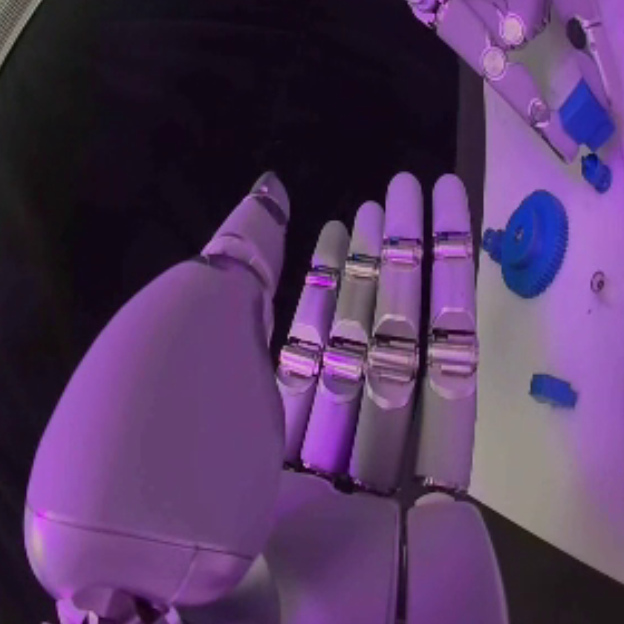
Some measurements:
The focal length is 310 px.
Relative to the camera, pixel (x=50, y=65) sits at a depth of 25.2 in.
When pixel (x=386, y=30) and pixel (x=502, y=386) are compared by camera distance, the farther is pixel (x=386, y=30).
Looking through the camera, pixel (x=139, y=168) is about 23.2 in away.
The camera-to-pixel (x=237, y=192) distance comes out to 23.4 in.
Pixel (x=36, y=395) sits 20.1 in from the camera.
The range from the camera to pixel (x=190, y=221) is 22.9 in.
